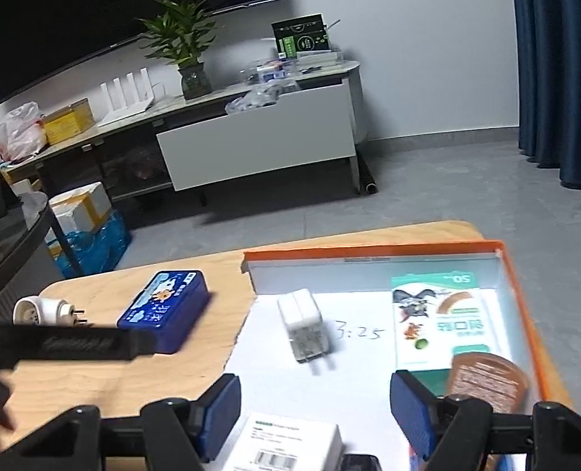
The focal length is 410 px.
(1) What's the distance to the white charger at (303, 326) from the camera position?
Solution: 0.285 m.
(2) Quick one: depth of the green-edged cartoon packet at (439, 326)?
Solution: 0.259 m.
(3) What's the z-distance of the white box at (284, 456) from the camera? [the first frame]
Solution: 0.205 m.
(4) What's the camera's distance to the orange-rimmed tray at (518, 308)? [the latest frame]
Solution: 0.243 m.
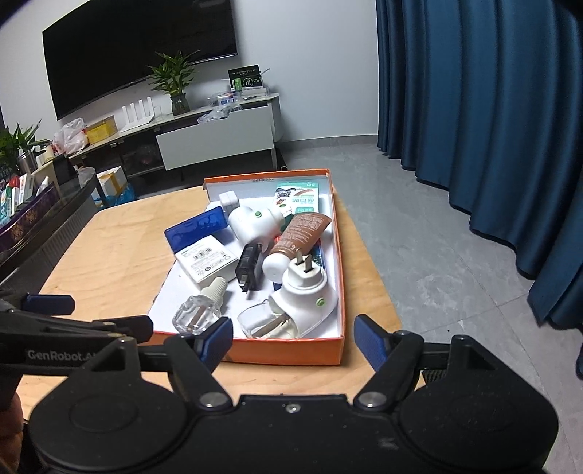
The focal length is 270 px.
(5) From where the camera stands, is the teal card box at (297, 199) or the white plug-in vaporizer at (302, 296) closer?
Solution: The white plug-in vaporizer.
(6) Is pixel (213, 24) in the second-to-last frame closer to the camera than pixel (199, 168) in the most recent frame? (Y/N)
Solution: Y.
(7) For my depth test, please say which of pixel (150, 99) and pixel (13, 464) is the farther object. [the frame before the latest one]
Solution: Pixel (150, 99).
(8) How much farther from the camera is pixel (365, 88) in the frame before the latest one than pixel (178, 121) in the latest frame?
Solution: 0.348 m.
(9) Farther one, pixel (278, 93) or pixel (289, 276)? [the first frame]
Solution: Pixel (278, 93).
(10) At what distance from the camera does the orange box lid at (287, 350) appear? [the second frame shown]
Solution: 0.209 m.
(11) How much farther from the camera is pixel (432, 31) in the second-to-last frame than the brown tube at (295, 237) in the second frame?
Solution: 1.124 m.
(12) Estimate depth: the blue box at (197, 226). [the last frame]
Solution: 0.345 m.
